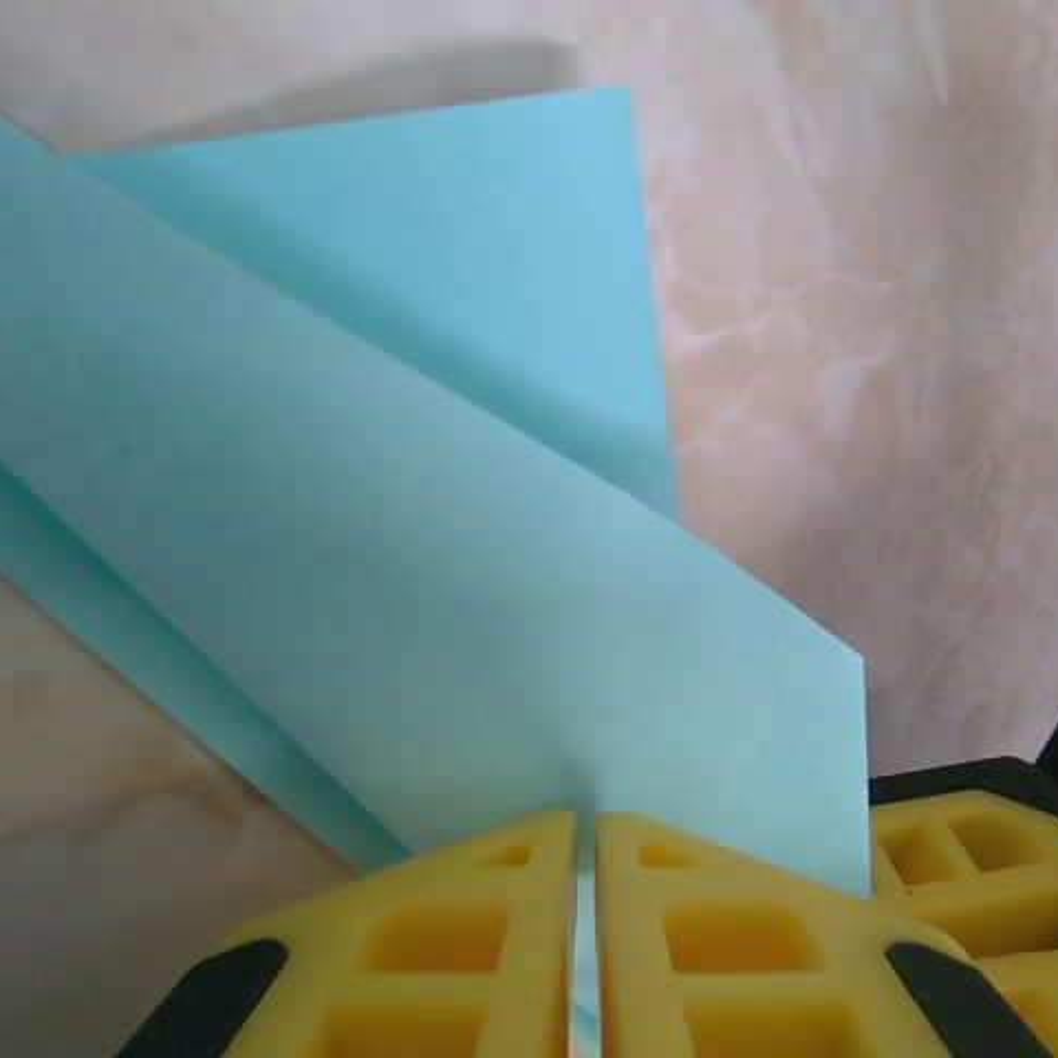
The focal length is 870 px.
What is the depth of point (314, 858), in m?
0.09
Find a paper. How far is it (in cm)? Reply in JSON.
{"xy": [486, 638], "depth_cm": 7.9}
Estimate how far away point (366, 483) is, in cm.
7.2
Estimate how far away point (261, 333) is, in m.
0.07
